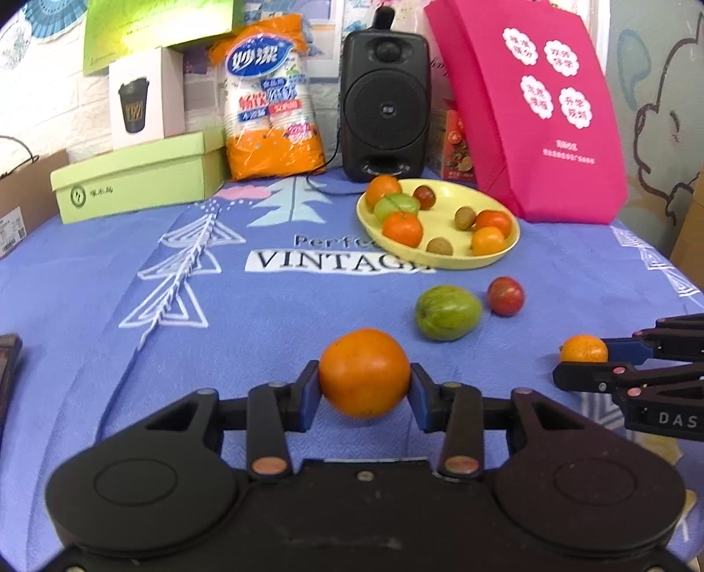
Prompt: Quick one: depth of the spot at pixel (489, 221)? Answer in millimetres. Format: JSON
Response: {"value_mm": 327}

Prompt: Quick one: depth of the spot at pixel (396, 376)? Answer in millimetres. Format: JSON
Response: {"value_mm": 133}

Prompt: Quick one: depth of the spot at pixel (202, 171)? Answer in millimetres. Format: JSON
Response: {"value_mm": 378}

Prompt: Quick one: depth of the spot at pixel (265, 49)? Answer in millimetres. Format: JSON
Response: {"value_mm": 377}

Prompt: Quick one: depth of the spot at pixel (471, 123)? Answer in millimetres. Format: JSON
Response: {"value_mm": 403}

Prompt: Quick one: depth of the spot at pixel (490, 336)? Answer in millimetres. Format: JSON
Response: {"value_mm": 229}

